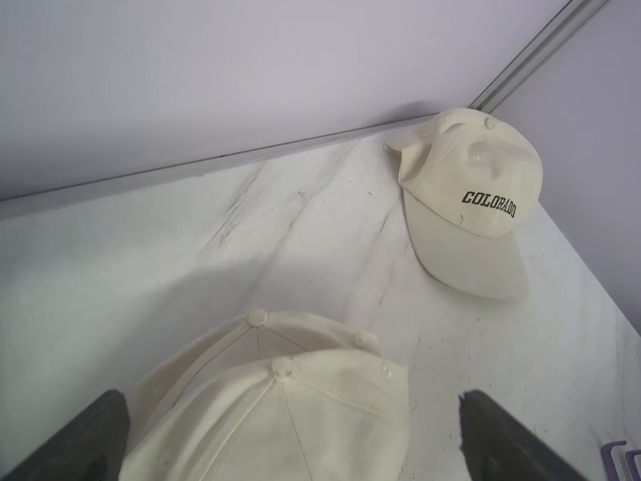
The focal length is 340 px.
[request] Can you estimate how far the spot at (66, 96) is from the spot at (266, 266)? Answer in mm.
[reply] ~202 mm
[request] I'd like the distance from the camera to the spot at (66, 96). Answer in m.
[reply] ~0.223 m
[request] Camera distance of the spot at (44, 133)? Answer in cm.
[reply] ~23.8 cm
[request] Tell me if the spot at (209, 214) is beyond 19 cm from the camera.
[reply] yes
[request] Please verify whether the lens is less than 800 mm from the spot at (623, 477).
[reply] yes
